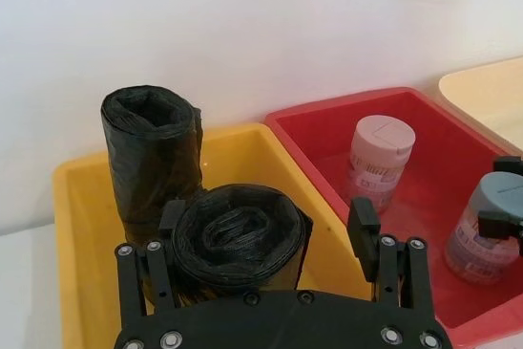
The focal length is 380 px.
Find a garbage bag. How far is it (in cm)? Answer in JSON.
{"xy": [154, 132], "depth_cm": 18.0}
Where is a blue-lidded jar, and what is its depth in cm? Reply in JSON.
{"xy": [480, 259], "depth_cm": 29.8}
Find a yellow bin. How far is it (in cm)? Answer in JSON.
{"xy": [244, 153], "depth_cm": 36.2}
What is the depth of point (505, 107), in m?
0.52
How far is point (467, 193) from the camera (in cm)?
37.8
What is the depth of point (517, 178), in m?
0.28
